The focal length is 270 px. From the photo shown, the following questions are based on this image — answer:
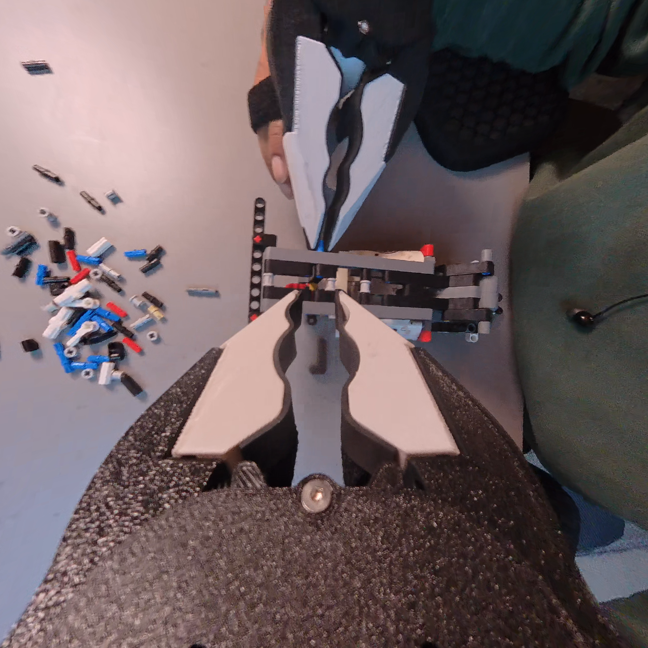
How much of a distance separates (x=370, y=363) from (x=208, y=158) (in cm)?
24.1

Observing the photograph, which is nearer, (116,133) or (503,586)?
(503,586)

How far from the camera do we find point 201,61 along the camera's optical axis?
0.23 metres

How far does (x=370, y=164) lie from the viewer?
0.537 ft

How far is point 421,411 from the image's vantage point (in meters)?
0.07

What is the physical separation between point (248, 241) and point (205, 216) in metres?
0.04

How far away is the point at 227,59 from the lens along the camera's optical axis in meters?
0.24

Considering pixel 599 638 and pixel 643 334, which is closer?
pixel 599 638

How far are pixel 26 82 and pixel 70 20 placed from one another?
0.06m

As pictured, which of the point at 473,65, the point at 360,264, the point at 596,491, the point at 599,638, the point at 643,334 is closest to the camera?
the point at 599,638

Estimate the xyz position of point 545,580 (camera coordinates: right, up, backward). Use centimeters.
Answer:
(3.7, -4.2, -4.5)

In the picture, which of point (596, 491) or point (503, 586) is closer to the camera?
point (503, 586)

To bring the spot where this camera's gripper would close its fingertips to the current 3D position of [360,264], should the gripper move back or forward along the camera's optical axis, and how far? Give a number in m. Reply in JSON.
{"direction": "forward", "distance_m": 0.027}

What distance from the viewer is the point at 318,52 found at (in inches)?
5.41

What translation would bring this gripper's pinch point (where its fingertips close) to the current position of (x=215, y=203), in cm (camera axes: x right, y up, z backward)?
(-9.4, 9.0, -8.2)

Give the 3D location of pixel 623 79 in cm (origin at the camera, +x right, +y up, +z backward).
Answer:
(35.5, 29.0, -32.2)

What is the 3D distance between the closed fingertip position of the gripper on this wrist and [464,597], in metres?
0.13

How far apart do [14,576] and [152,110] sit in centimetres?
37.0

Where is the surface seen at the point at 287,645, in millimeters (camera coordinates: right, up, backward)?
(-5, -43, -37)

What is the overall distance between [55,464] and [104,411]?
48 millimetres

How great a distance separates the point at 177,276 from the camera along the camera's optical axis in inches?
8.91

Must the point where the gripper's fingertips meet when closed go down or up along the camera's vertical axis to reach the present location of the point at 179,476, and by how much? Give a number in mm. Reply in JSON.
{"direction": "down", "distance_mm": 48}

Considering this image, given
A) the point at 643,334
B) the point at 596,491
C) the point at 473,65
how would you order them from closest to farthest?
the point at 643,334 < the point at 596,491 < the point at 473,65

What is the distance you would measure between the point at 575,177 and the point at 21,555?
540 millimetres

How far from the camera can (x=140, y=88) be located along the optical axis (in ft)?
0.74

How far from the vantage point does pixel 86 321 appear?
204 millimetres

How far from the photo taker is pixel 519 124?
27.7 centimetres
